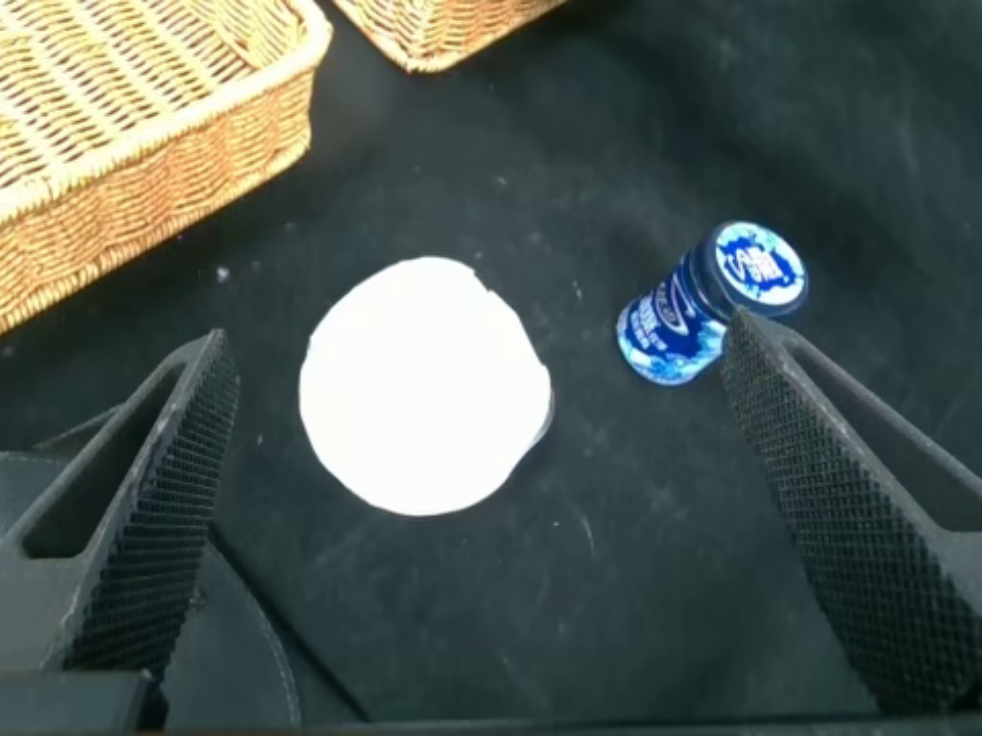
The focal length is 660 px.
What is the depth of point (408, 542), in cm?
26.8
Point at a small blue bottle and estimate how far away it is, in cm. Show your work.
Location: (745, 268)
Opposite edges: (624, 357), (791, 245)
Span in the image = √((791 − 624)² + (357 − 245)²) = 201 px
Actual span ≈ 8.8 cm
Distance from the camera = focal length × actual span / span in the image = 660 × 8.8 / 201 = 28.9 cm
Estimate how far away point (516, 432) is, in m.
0.282
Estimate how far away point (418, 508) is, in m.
0.274
